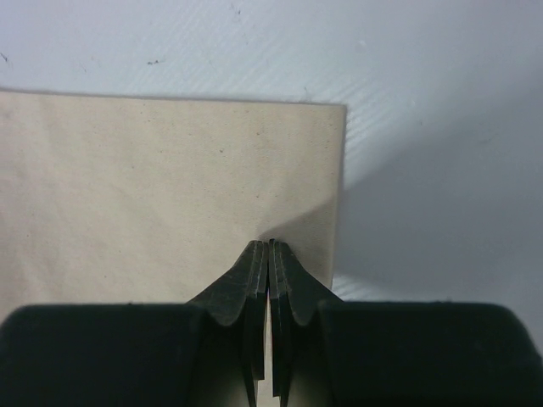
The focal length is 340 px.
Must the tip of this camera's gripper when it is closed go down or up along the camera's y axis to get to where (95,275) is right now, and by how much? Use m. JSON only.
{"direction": "down", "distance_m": 0.028}

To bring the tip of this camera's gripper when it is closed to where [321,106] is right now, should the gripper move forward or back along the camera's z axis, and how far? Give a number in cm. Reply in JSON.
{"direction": "back", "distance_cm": 2.4}

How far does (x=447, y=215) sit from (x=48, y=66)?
202 mm

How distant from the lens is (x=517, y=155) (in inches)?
4.22

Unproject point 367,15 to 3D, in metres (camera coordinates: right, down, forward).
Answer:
(0.033, -0.064, 0.113)

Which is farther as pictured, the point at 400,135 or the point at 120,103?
the point at 120,103

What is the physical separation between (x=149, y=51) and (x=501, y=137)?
14.3cm

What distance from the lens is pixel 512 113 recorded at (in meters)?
0.105

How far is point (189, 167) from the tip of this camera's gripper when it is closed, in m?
0.051

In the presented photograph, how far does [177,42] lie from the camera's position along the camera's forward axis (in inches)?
5.58

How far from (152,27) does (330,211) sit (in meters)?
0.111

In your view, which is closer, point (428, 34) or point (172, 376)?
point (172, 376)

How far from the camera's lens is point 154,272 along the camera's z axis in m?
0.187

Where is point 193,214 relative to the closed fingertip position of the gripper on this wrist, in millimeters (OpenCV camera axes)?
(-35, -13, 16)

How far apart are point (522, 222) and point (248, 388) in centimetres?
10.5

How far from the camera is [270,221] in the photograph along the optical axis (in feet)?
0.492

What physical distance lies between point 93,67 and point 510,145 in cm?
18.0

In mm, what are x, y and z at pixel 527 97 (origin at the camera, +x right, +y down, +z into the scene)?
(80, -33, 102)

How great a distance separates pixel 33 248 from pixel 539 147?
0.922 feet

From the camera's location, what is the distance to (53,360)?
29mm

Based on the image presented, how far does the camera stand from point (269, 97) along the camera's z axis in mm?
133

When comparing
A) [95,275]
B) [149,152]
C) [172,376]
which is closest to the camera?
[172,376]

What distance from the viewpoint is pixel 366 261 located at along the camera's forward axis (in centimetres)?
13.6

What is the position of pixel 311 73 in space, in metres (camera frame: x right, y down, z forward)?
(0.016, -0.048, 0.125)

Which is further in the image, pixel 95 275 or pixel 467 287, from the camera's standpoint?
pixel 95 275

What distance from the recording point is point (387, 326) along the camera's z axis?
31mm

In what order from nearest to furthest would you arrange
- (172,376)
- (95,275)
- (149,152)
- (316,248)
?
1. (172,376)
2. (316,248)
3. (149,152)
4. (95,275)
